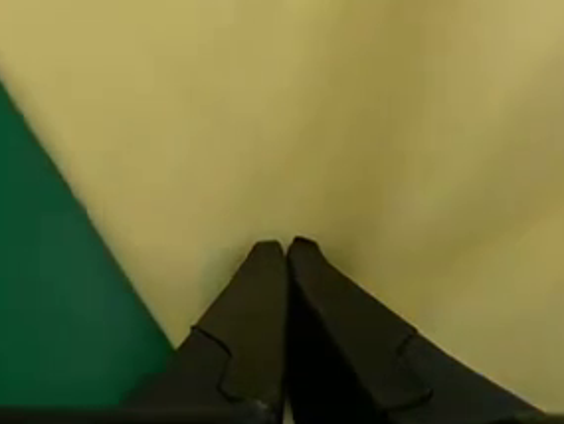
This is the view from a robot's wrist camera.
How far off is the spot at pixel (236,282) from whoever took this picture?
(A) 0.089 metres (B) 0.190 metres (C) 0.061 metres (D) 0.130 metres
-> A
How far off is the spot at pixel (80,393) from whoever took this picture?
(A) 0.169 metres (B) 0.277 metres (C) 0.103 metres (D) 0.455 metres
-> C
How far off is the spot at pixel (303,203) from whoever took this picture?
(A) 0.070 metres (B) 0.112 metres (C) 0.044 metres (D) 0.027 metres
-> B
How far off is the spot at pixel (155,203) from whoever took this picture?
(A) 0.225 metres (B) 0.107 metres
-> B
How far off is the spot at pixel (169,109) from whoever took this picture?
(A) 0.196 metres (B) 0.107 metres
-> B
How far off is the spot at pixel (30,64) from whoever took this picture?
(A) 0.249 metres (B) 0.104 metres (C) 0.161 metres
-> B
